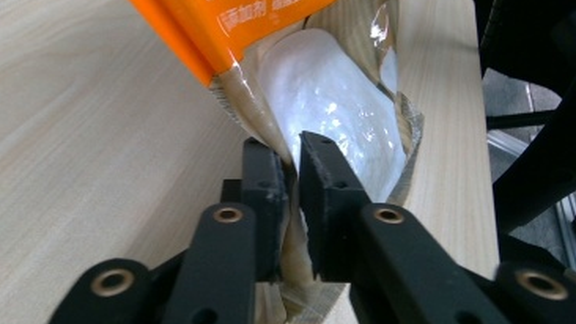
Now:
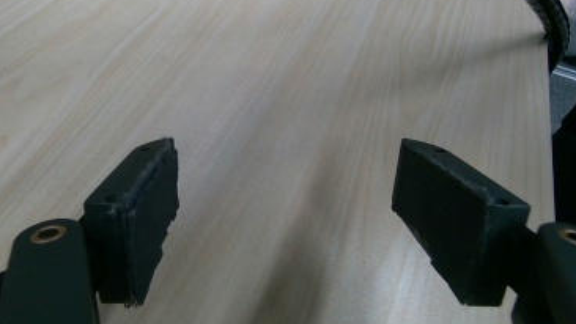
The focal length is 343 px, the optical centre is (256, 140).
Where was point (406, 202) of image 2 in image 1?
on the gripper
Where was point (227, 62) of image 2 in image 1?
[154, 170]
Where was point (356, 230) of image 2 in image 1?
out of view
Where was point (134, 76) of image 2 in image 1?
[23, 186]
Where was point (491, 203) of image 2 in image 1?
on the gripper
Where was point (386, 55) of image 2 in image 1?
hidden
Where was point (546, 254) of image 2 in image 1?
on the gripper
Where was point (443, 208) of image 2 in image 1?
on the gripper
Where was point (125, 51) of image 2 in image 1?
[16, 146]
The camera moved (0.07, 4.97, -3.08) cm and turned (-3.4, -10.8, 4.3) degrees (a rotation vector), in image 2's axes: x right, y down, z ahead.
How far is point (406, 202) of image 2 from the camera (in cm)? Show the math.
Match in image 1: it moves with the camera, so can't triangulate
Estimated depth ≈ 9.5 cm
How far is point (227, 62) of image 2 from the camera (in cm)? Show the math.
Match in image 1: (154, 170)
Lens distortion: small
With the camera's turn undone = (154, 170) rotated by (3.4, 10.8, -4.3) degrees = (223, 154)
Disparity in y = 154 - 62 = 92 px
Pixels from centre = 154 - 140 = 14 px
Depth = (focal length * move down - pixels from centre * move ahead) / disparity = (343 * 4.97 - 14 * (-3.08)) / 92 = (1704.71 - (-43.12)) / 92 = 1747.83 / 92 = 19.0 cm
